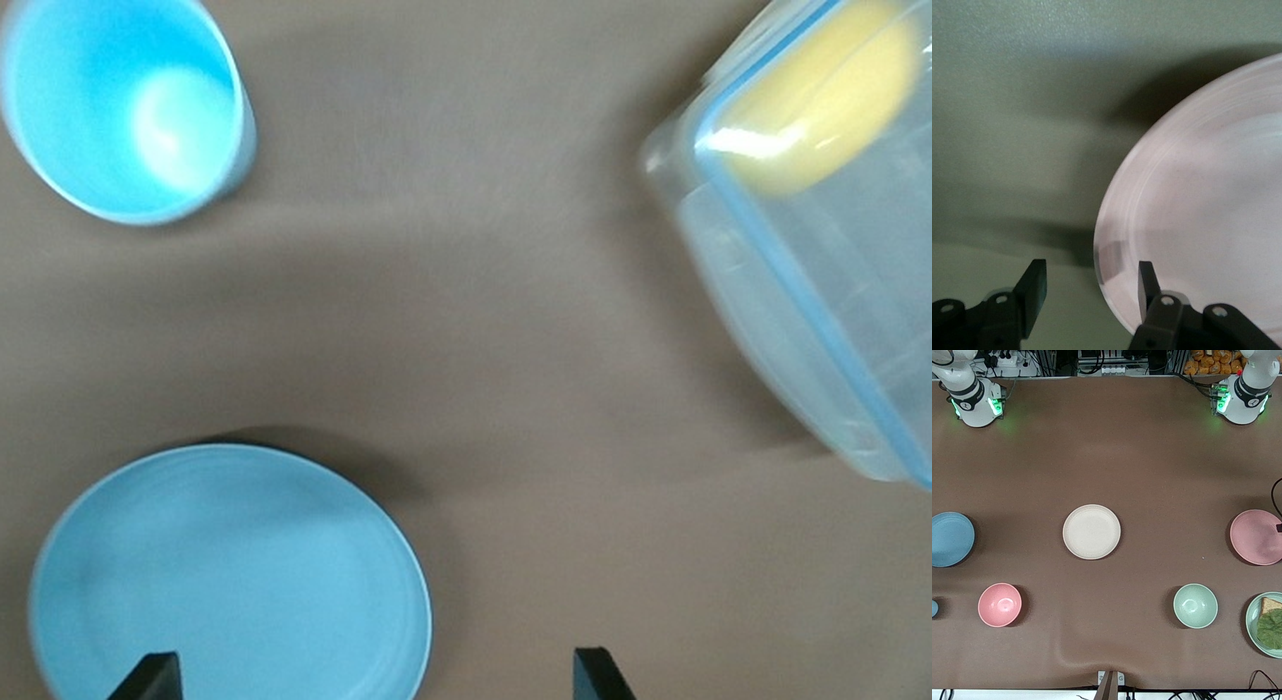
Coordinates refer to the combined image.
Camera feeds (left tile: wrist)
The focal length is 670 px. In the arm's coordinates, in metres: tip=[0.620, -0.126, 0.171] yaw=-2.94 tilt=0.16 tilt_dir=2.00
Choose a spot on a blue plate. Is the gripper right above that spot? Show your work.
Blue plate: at (231, 611)
Going straight down, the gripper lands at: (385, 437)
Offset right in the image: about -0.086 m
Offset up in the image: about -0.094 m
Image right, in the arm's axes = (cos(yaw), sin(yaw)) = (cos(-2.94), sin(-2.94)) = (-0.980, -0.200)
Image up, in the arm's axes = (-sin(yaw), cos(yaw)) = (0.200, -0.980)
Move = offset right * image right + offset up * image up = -0.086 * (-0.980, -0.200) + (-0.094) * (0.200, -0.980) = (0.065, 0.109) m
New position = tip + move = (0.620, -0.126) + (0.065, 0.109) = (0.685, -0.017) m
Distance to move = sqrt(0.065^2 + 0.109^2) = 0.127 m
Lined up (within 0.02 m)? 0.127 >= 0.02, so no
